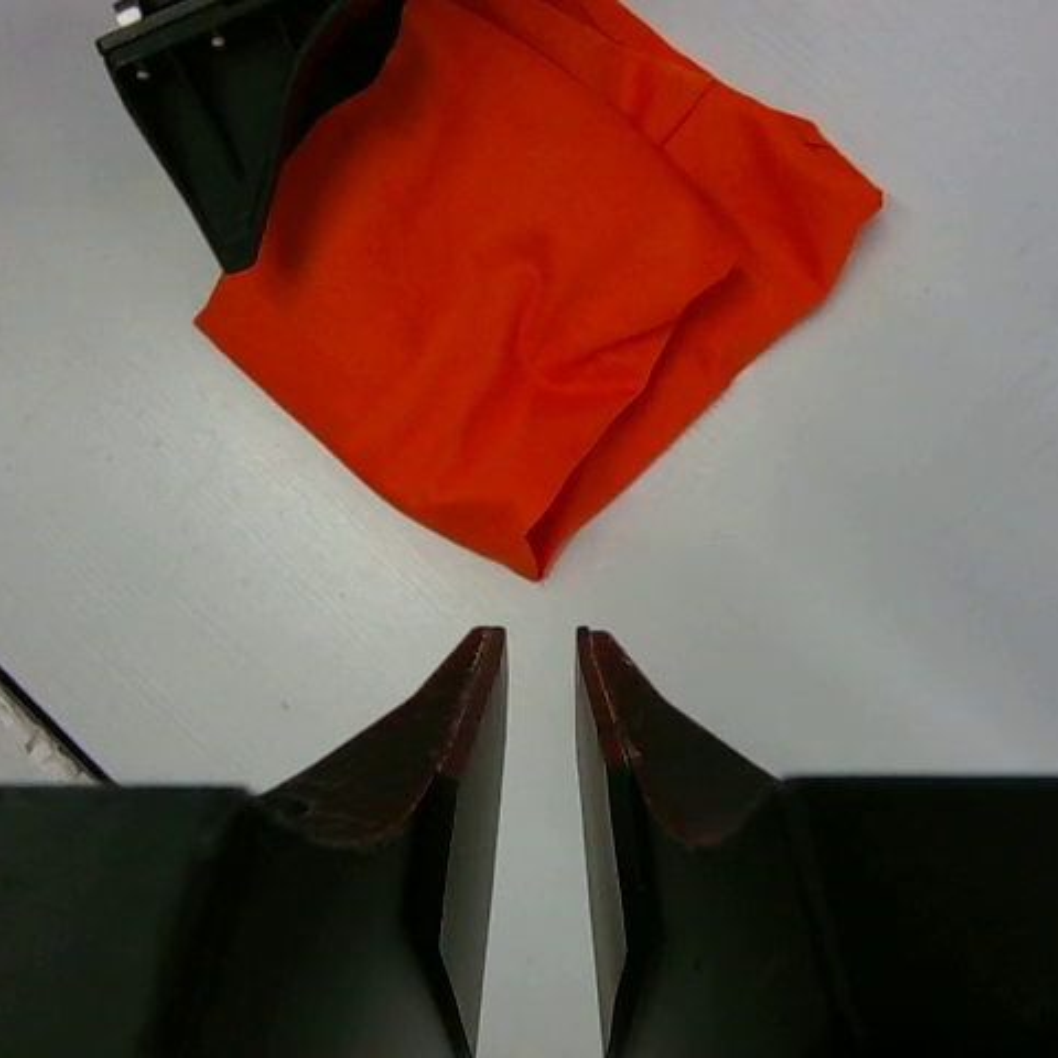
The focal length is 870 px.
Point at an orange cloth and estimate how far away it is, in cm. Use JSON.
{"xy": [536, 243], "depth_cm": 35.5}
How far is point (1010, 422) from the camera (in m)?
0.36
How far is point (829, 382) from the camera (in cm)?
37.2
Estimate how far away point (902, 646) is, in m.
0.37
